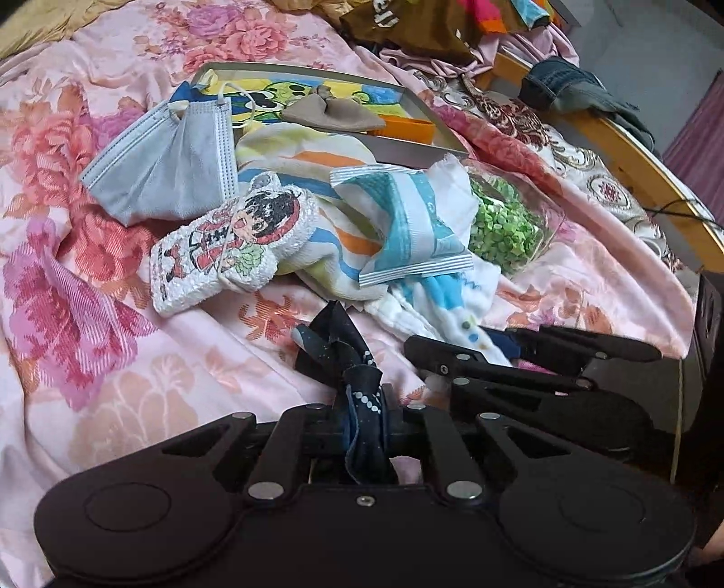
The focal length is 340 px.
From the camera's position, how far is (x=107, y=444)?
104mm

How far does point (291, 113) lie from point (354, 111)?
78 millimetres

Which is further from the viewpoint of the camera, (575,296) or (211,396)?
(575,296)

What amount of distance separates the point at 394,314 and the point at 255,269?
9.6 centimetres

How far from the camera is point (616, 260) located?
1.208ft

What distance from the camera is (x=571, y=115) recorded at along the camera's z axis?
484 millimetres

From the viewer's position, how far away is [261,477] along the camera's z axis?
6.3 cm

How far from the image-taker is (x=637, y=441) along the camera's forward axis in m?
0.088

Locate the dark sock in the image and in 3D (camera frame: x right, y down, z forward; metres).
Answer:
[336, 351], at (-0.014, 0.018, 0.154)

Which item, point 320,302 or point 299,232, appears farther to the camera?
point 320,302

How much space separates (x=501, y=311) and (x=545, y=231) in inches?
4.96

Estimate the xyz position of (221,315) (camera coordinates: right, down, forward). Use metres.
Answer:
(-0.084, 0.002, 0.185)

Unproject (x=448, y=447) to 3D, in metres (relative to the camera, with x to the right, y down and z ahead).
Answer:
(0.020, 0.033, 0.077)

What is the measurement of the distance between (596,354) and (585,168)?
1.505 feet

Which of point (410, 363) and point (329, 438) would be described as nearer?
point (329, 438)

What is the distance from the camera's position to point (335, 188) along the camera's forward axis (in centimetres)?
20.5

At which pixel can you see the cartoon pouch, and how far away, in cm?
(231, 244), 15.7 cm

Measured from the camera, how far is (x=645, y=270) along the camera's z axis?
1.184 ft

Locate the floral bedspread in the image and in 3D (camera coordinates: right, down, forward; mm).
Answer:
[135,362], at (-105, 23, 126)

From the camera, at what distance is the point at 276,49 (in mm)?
519
